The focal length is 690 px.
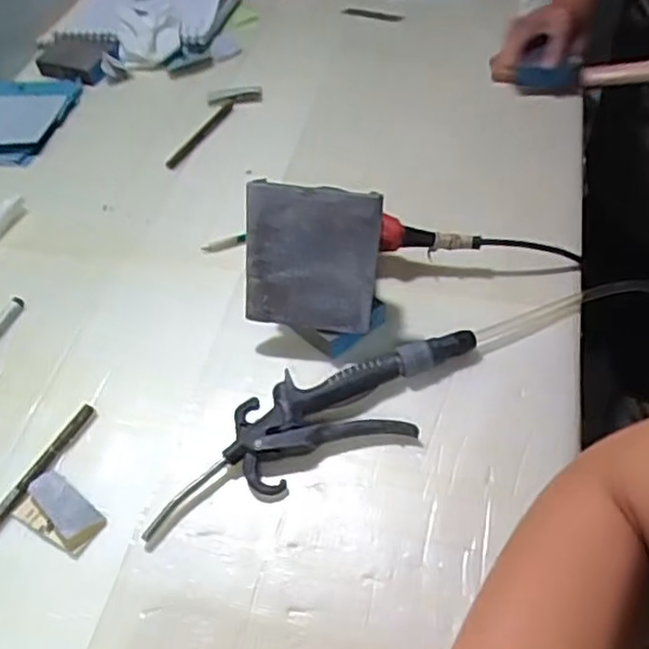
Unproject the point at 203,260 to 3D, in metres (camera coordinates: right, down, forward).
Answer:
(-0.127, -0.067, 0.730)

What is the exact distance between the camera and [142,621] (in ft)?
1.61

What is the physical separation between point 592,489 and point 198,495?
330 mm

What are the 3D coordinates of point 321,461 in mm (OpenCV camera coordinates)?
(-3, 112, 564)

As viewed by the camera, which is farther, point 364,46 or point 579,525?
point 364,46

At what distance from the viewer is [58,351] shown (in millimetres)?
661

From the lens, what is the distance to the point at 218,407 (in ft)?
2.01

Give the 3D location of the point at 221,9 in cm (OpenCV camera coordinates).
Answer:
(-16.7, -51.1, 114.1)

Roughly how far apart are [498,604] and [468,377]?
0.32 m

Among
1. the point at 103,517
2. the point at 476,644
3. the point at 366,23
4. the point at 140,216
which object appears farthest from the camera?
the point at 366,23

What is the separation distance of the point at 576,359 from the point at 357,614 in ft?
0.94

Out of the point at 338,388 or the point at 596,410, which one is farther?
the point at 596,410

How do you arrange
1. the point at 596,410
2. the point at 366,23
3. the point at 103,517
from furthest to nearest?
1. the point at 596,410
2. the point at 366,23
3. the point at 103,517

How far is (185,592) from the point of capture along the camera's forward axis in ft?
1.65

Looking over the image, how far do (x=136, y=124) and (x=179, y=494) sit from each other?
0.51 meters

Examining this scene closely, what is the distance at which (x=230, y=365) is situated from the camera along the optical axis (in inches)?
25.24

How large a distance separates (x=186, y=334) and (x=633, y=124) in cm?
73.1

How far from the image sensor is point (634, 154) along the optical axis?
102.4 centimetres

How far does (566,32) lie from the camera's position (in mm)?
780

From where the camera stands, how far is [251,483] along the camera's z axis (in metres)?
0.55

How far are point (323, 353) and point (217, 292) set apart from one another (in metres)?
0.14

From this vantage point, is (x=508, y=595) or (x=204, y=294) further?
(x=204, y=294)

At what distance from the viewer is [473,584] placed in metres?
0.49
